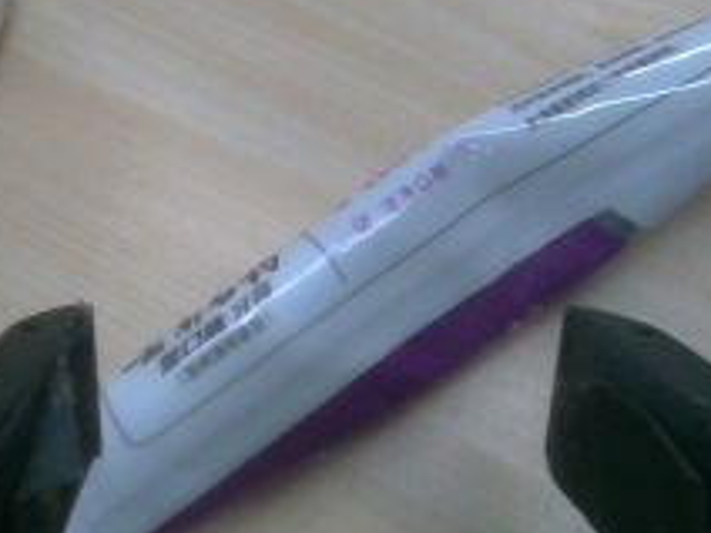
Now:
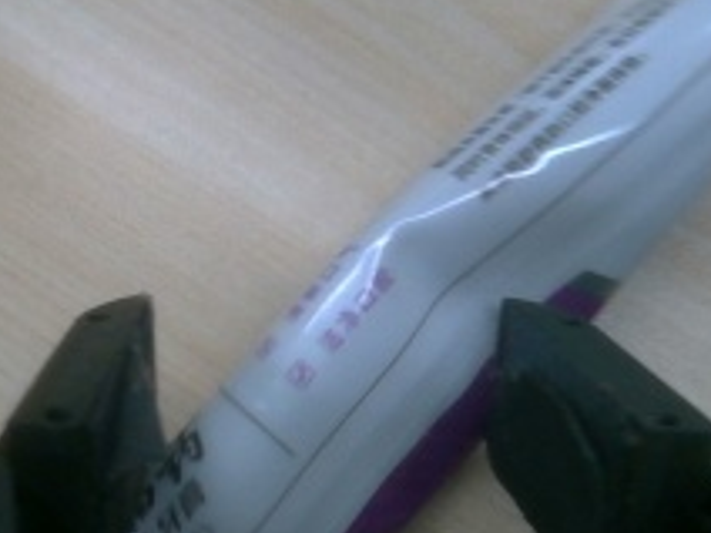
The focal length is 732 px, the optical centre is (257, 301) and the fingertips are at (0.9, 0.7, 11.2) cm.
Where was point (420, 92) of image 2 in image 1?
[447, 89]
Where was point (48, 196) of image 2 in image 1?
[155, 191]
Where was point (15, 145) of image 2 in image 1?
[126, 156]
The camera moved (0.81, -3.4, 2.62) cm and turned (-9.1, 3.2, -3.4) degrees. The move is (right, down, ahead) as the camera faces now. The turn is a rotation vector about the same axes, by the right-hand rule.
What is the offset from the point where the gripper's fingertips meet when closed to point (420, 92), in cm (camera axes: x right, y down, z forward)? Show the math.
In image 1: (447, 89)
Lens distortion: small
Corrected for the turn = (447, 89) rotated by (9.1, -3.2, 3.4) degrees = (430, -29)
Shift in y = -29 - 92 = -121 px
Pixels from centre = -29 - 301 = -330 px
Depth = (focal length × move down - pixels from centre × move ahead) / shift = (732 × (-3.4) - (-330) × 2.62) / (-121) = (-2488.8 - (-864.6)) / (-121) = -1624.2 / (-121) = 13.4 cm
Right of the camera = (x - centre x) × depth / focal length = (420 - 257) × 13.4 / 732 = 3.0 cm
Down from the camera = (y - centre y) × depth / focal length = (92 - 301) × 13.4 / 732 = -3.8 cm
From the fingertips = (right, down, depth) - fingertips = (3.0, -3.8, 13.4) - (0.9, 0.7, 11.2) = (2.1, -4.5, 2.2) cm
Between the fingers? no
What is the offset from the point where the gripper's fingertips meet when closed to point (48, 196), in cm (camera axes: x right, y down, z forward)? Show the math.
In image 1: (155, 191)
Lens distortion: small
Corrected for the turn = (155, 191) rotated by (9.1, -3.2, 3.4) degrees = (119, 59)
Shift in y = 59 - 196 = -137 px
Pixels from centre = 59 - 301 = -242 px
Depth = (focal length × move down - pixels from centre × move ahead) / shift = (732 × (-3.4) - (-242) × 2.62) / (-137) = (-2488.8 - (-634.04)) / (-137) = -1854.76 / (-137) = 13.5 cm
Right of the camera = (x - centre x) × depth / focal length = (48 - 257) × 13.5 / 732 = -3.9 cm
Down from the camera = (y - centre y) × depth / focal length = (196 - 301) × 13.5 / 732 = -1.9 cm
From the fingertips = (right, down, depth) - fingertips = (-3.9, -1.9, 13.5) - (0.9, 0.7, 11.2) = (-4.8, -2.6, 2.3) cm
Between the fingers? no
